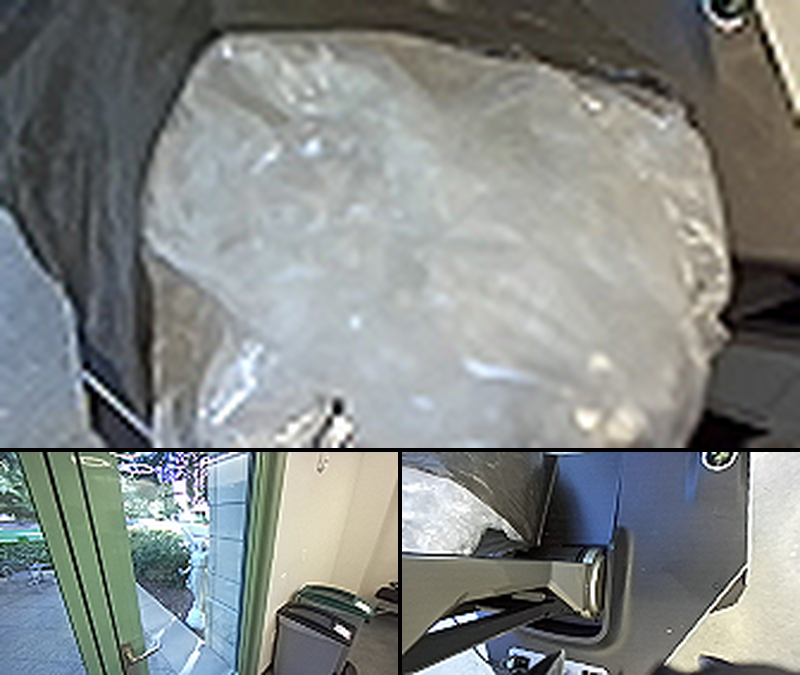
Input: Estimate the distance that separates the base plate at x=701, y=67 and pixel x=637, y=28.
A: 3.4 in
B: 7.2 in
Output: A
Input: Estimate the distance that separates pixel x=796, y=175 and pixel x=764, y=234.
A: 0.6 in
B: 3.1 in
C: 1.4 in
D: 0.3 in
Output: B
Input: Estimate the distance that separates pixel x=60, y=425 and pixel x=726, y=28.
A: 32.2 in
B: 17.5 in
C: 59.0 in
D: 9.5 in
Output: A
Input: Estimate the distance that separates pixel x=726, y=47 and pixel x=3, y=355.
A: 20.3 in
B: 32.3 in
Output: B
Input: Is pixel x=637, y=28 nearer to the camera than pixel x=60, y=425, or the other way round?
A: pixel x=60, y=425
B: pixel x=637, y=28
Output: B
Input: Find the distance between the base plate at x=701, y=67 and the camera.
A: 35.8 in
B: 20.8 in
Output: B
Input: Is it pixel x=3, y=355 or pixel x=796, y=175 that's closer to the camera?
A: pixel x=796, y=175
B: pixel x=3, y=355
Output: A
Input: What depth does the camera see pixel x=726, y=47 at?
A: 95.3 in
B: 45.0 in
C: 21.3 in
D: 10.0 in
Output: C
